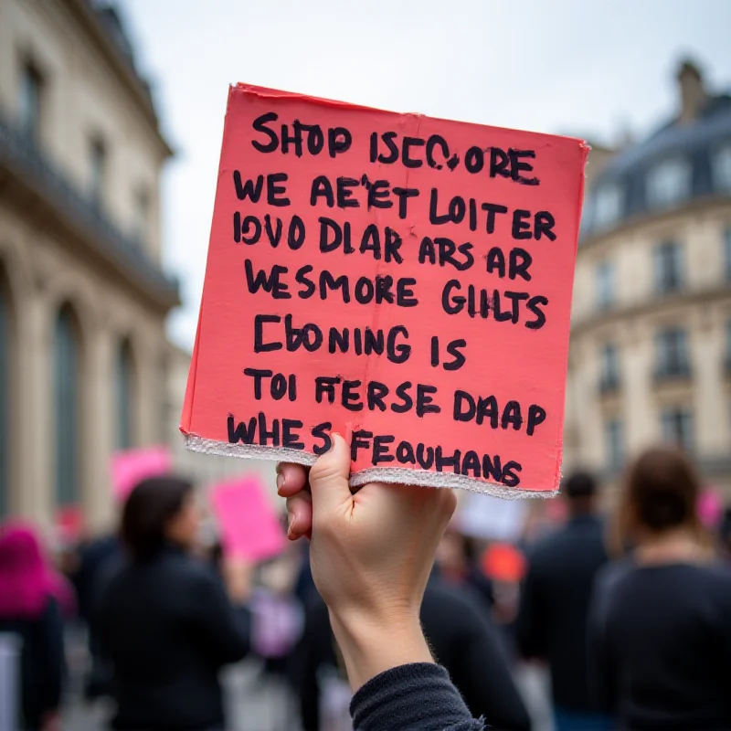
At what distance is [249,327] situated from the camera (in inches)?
55.6

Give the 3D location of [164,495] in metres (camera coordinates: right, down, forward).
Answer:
(-0.79, 0.52, 3.65)

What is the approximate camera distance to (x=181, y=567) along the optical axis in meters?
3.54

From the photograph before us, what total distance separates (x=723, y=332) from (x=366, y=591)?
3548 centimetres

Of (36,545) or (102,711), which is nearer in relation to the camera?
(36,545)

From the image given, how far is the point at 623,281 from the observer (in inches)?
1435

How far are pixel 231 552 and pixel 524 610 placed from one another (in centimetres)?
268

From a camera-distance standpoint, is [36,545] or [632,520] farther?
[36,545]

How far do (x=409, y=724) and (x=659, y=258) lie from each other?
36.4m

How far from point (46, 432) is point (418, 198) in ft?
51.7

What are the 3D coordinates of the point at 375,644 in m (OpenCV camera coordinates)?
(0.01, 0.36, 1.20)

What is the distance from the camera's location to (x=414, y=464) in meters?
1.34

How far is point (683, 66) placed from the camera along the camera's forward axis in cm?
3672

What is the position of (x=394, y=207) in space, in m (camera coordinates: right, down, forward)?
(0.04, -0.25, 1.44)

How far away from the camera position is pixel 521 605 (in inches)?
185

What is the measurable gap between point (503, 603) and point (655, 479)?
622 centimetres

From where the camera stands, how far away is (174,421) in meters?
33.8

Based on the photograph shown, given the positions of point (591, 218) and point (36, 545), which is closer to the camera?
point (36, 545)

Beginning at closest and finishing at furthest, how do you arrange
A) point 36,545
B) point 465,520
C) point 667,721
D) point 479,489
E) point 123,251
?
point 479,489 → point 667,721 → point 36,545 → point 465,520 → point 123,251

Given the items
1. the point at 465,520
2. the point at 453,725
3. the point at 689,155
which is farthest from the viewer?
the point at 689,155

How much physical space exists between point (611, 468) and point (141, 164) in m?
22.2

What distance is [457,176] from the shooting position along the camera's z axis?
4.74ft

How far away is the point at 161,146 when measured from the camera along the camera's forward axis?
25797 mm
